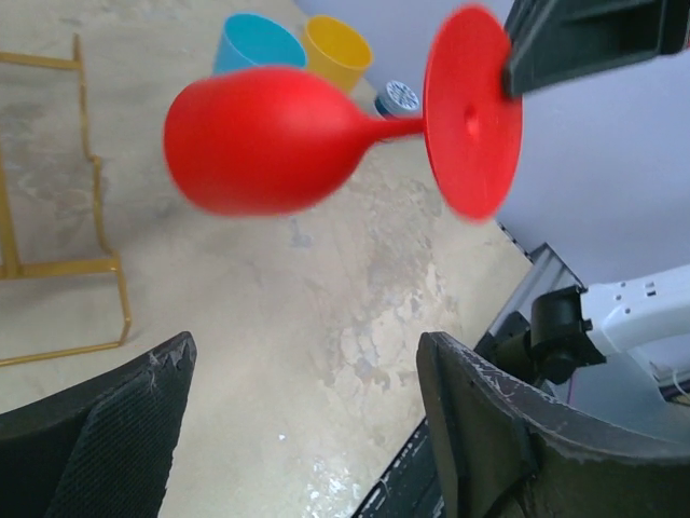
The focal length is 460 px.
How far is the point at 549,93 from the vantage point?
68.9cm

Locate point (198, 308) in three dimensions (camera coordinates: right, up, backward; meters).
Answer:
(-0.144, -0.048, -0.454)

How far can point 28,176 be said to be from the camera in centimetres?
43.6

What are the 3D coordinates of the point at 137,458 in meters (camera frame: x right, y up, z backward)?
(-0.047, -0.045, -0.103)

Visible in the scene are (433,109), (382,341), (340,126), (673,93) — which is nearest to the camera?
(433,109)

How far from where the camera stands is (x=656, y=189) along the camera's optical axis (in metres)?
0.663

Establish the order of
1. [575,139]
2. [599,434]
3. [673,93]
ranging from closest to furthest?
[599,434] < [673,93] < [575,139]

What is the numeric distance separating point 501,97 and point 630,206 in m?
0.629

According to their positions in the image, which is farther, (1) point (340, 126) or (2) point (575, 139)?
(2) point (575, 139)

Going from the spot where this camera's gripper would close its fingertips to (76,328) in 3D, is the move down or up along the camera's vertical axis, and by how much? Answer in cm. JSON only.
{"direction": "down", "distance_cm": 3.3}

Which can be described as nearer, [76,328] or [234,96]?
[234,96]

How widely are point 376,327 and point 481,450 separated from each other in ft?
1.481

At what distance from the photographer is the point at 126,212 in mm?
467

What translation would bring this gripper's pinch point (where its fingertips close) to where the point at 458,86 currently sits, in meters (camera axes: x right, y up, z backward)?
(0.048, 0.085, -0.012)

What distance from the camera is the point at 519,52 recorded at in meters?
0.177

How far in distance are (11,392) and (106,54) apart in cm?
41.1

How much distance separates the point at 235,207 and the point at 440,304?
43.3 centimetres

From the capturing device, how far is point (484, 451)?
0.321 feet

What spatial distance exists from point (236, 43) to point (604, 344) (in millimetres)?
481

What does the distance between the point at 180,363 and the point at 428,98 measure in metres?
0.110

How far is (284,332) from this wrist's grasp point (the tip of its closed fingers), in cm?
34.6

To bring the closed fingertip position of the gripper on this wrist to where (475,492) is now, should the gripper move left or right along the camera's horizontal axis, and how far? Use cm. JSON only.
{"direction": "right", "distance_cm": 3.9}

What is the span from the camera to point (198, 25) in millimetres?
670

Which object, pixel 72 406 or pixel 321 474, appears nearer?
pixel 72 406

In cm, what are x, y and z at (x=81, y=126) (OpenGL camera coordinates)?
(-27.9, 14.0, -48.5)

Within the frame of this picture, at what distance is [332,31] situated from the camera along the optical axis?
0.536 m

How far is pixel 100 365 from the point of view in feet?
1.266
